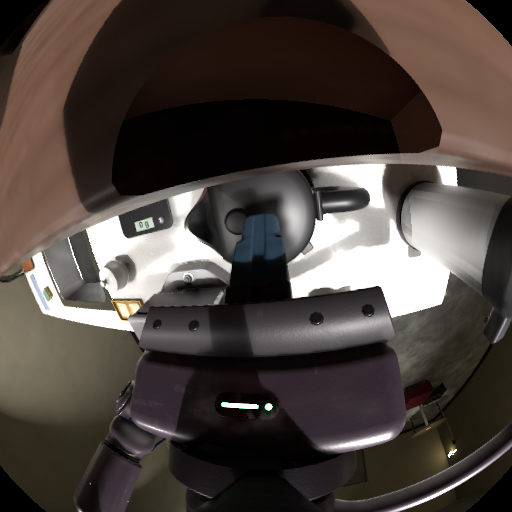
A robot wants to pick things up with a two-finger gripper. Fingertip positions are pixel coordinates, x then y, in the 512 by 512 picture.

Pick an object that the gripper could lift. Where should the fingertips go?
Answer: [[102, 265], [118, 292]]

